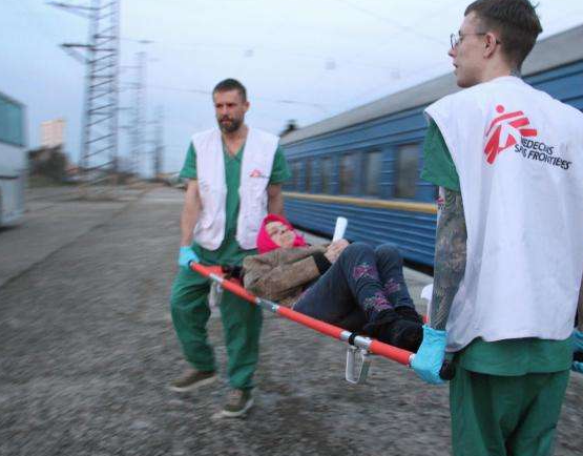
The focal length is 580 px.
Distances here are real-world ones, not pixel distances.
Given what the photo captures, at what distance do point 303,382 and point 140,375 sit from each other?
1062 mm

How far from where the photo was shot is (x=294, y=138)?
14407mm

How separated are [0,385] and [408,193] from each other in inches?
230

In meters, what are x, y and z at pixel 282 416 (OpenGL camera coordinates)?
(-0.05, -1.04, -3.26)

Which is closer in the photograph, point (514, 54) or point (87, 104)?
point (514, 54)

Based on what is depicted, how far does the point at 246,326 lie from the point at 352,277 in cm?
65

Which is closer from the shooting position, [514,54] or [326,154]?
[514,54]

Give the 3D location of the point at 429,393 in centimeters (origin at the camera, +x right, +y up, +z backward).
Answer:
(85, -102, -365)

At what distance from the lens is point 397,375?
13.0ft

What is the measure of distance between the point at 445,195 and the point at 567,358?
555mm

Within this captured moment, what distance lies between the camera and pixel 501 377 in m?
1.55

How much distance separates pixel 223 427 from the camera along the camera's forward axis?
3.11m

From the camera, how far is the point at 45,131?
78.0 m

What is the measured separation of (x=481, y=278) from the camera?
1.53m

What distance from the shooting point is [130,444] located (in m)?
2.85

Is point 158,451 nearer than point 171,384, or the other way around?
point 158,451

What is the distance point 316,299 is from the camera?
3140 millimetres

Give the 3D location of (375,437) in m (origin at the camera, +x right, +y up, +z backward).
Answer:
(0.43, -1.07, -3.03)

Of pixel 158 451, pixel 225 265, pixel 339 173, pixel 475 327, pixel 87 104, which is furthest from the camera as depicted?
pixel 87 104

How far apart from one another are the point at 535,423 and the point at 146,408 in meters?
2.28

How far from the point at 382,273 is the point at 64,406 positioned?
6.33 feet

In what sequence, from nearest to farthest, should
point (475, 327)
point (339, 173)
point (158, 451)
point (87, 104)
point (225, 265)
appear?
point (475, 327) < point (158, 451) < point (225, 265) < point (339, 173) < point (87, 104)

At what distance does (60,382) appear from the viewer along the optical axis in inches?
143
